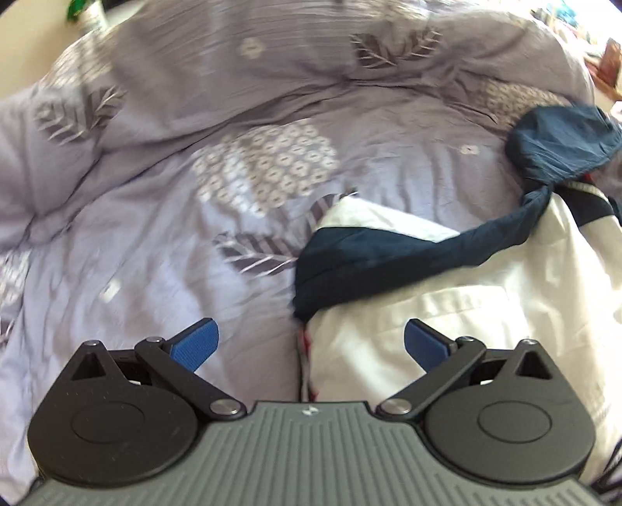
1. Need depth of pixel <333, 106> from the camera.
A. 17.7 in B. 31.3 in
A. 17.7 in
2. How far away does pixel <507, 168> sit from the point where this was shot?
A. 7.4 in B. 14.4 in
B. 14.4 in
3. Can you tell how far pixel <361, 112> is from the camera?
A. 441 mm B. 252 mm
A. 441 mm
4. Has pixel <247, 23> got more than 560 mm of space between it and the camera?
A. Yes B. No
B. No
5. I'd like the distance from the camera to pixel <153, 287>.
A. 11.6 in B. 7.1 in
A. 11.6 in
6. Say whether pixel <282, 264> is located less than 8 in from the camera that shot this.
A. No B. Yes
A. No
